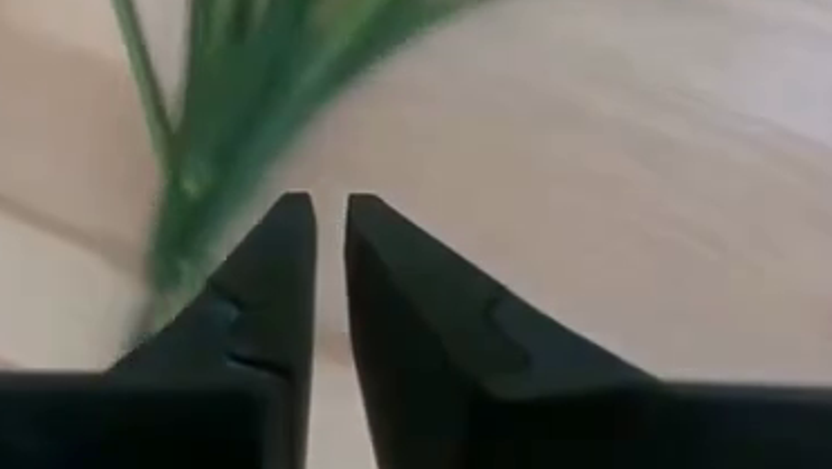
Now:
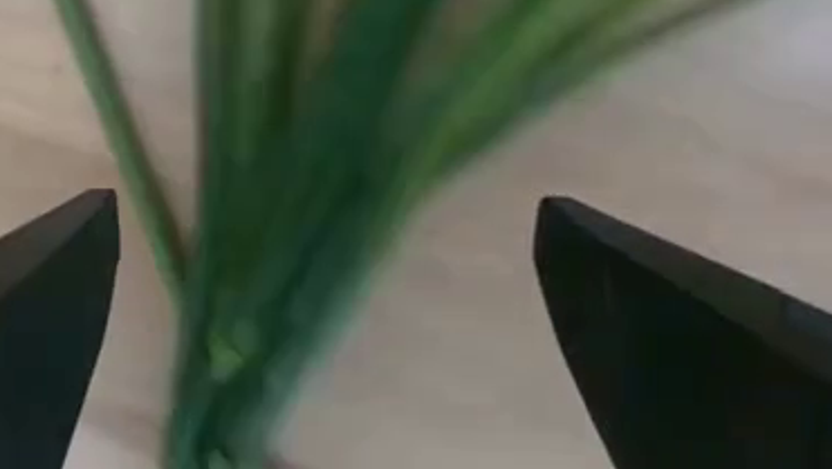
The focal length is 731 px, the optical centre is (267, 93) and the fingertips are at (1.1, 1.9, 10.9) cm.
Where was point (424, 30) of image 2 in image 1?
out of view
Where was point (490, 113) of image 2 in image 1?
[357, 45]
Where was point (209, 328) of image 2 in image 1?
[180, 169]
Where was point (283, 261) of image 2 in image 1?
[230, 121]
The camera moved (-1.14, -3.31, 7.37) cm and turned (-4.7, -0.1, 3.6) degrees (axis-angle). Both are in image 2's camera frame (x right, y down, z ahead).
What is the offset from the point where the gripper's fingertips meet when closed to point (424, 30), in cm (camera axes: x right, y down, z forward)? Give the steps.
In image 1: out of view, so can't triangulate
Estimated depth ≈ 12.0 cm
Right of the camera = (x - centre x) * depth / focal length = (424 - 267) * 12.0 / 731 = 2.6 cm
Down from the camera = (y - centre y) * depth / focal length = (30 - 93) * 12.0 / 731 = -1.0 cm
From the fingertips = (right, down, depth) - fingertips = (2.6, -1.0, 12.0) - (1.1, 1.9, 10.9) = (1.5, -2.9, 1.1) cm
If I closed now, would that point be between the fingertips? no
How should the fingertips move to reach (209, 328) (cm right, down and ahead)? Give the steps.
In image 1: (180, 169)
Lens distortion: small
With the camera's turn undone = (180, 169) rotated by (4.7, 0.1, -3.6) degrees = (185, 114)
Parallax in y = 114 - 328 = -214 px
Pixels from centre = 114 - 93 = 21 px
Depth = (focal length * move down - pixels from centre * move ahead) / parallax = (731 * (-3.31) - 21 * 7.37) / (-214) = (-2419.61 - 154.77) / (-214) = -2574.38 / (-214) = 12.0 cm
Right of the camera = (x - centre x) * depth / focal length = (209 - 267) * 12.0 / 731 = -1.0 cm
Down from the camera = (y - centre y) * depth / focal length = (328 - 93) * 12.0 / 731 = 3.9 cm
From the fingertips = (right, down, depth) - fingertips = (-1.0, 3.9, 12.0) - (1.1, 1.9, 10.9) = (-2.1, 2.0, 1.1) cm
If I closed now, would that point be between the fingertips? no
